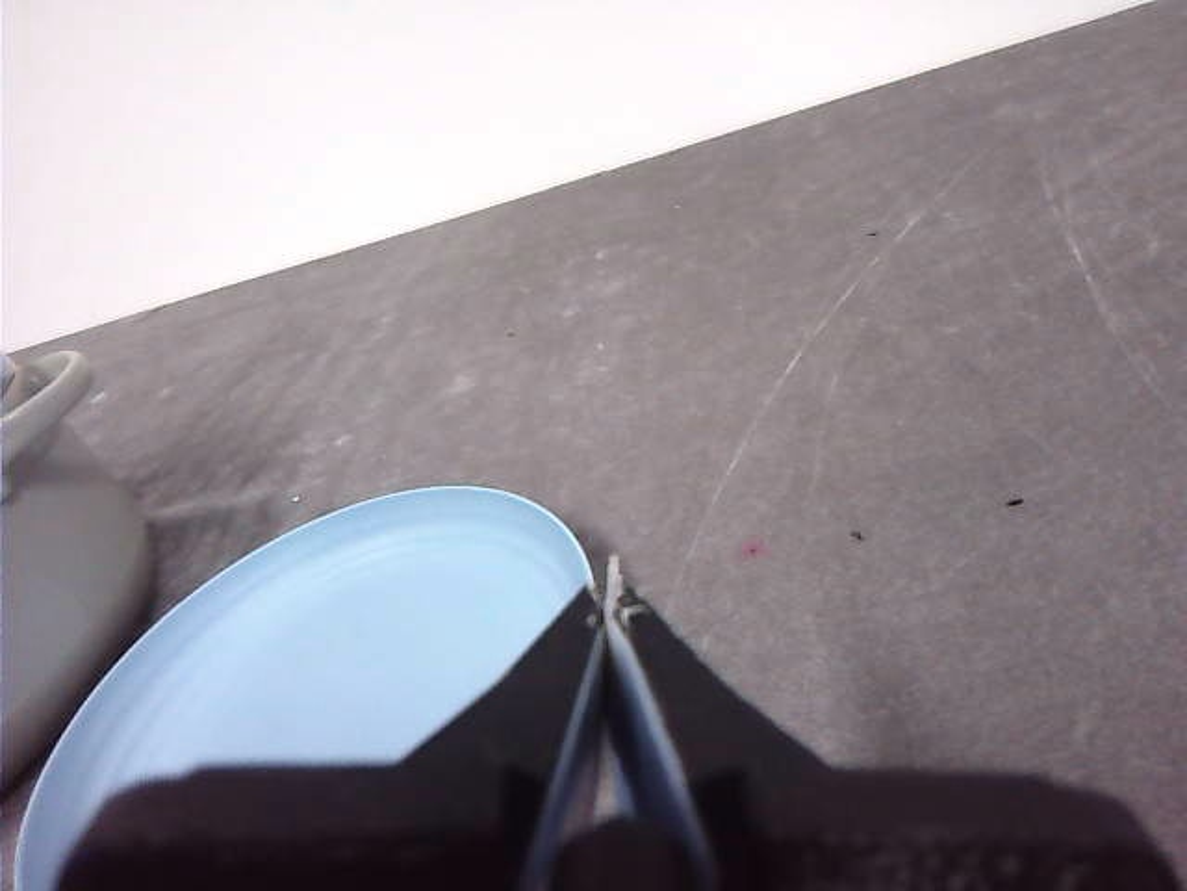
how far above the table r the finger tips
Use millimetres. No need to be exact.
117
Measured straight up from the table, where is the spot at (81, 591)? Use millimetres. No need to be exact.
49
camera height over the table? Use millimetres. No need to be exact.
209
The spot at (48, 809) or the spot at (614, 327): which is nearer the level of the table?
spot at (614, 327)
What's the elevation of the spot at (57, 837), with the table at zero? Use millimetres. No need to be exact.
21
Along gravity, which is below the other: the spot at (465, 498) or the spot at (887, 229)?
spot at (887, 229)
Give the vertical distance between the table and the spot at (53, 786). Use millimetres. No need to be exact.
25
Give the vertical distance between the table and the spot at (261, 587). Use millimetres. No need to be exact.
17
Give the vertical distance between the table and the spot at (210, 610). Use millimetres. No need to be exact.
20
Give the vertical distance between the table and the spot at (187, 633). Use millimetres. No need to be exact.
20
